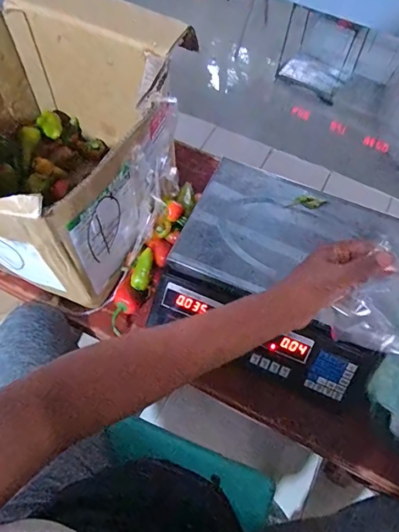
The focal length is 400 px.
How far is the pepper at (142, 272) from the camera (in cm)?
66.0
